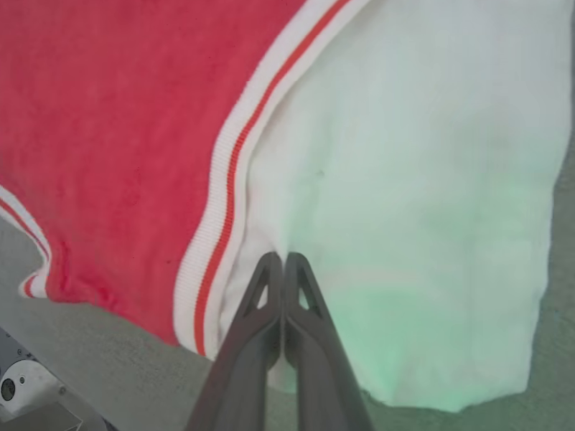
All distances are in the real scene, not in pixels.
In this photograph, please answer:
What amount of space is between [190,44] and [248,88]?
34mm

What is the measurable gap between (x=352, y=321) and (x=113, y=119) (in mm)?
129

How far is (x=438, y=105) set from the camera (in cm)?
11.3

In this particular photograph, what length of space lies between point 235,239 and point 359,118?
2.40 inches

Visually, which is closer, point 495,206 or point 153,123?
point 495,206

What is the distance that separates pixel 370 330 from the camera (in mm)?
120

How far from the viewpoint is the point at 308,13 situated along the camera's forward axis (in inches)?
4.72

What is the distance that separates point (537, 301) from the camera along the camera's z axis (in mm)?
110

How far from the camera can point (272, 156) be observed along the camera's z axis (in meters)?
0.126

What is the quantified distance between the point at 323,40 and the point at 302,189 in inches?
2.04

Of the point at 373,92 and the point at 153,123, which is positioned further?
the point at 153,123

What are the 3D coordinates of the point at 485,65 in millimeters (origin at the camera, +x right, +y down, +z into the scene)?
(62, -47, 110)

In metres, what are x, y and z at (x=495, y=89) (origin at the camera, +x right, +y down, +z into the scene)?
(0.064, -0.039, 0.109)

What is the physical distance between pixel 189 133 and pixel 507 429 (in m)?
0.158

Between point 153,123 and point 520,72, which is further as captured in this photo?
point 153,123

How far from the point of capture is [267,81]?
0.126 metres

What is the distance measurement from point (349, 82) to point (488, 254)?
0.232 ft

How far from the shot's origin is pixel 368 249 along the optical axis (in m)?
0.120

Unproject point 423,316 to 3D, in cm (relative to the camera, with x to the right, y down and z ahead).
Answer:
(4.4, 3.2, 11.6)

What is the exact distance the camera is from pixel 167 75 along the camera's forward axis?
0.469 feet

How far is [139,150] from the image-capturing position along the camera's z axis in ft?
0.485
